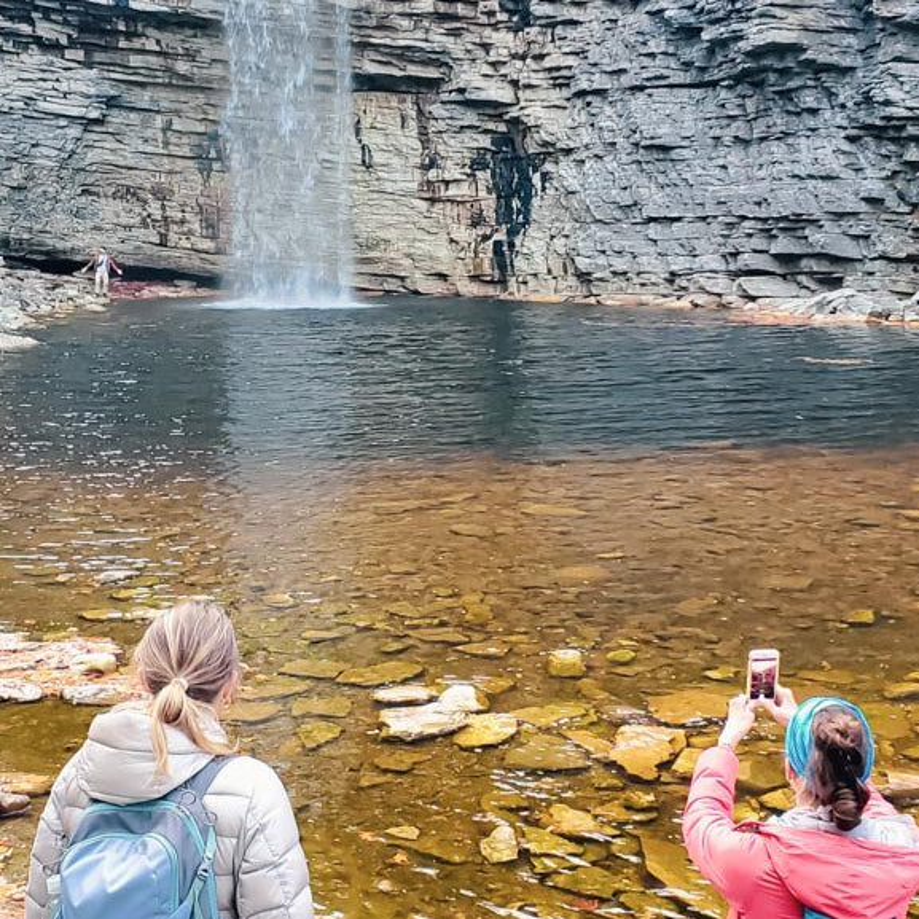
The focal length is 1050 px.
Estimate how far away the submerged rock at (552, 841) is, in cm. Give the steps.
Opposite edges: (520, 831), (582, 852)
Physical span ≈ 31.4 cm
Apparent span = √((582 − 520)² + (852 − 831)²) = 65 px
Distance from the camera = focal length × physical span ÷ apparent span = 1050 × 31.4 ÷ 65 = 507.2 cm
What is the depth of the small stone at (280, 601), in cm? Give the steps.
Opposite edges: (265, 601), (295, 601)
Physical span ≈ 24.9 cm
Apparent span = 295 − 265 = 30 px
Distance from the camera = focal length × physical span ÷ apparent span = 1050 × 24.9 ÷ 30 = 871.5 cm
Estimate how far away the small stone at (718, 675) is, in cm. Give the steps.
Opposite edges: (704, 672), (736, 674)
Physical span ≈ 21.9 cm
Apparent span = √((736 − 704)² + (674 − 672)²) = 32 px
Distance from the camera = focal length × physical span ÷ apparent span = 1050 × 21.9 ÷ 32 = 718.6 cm
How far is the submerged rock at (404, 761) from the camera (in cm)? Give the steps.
Opposite edges: (374, 759), (428, 759)
Physical span ≈ 30.8 cm
Apparent span = 428 − 374 = 54 px
Distance from the camera = focal length × physical span ÷ apparent span = 1050 × 30.8 ÷ 54 = 598.9 cm
